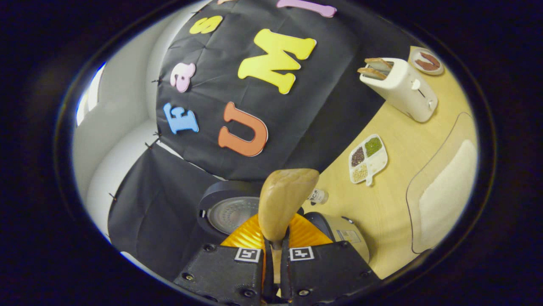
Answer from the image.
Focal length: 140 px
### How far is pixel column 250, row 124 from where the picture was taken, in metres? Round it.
~0.67m

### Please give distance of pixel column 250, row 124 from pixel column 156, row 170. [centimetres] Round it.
~91cm

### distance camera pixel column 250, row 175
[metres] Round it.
~0.86m

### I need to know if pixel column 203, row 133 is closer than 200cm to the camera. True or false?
True

